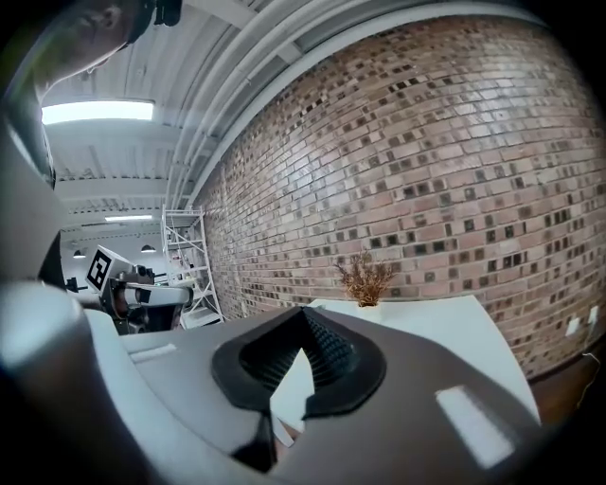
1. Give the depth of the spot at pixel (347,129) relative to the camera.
About 24.7 inches.
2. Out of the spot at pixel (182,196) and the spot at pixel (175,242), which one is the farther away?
The spot at pixel (182,196).
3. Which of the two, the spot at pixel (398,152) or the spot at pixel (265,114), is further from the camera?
The spot at pixel (265,114).
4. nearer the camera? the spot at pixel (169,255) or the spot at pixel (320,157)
The spot at pixel (320,157).
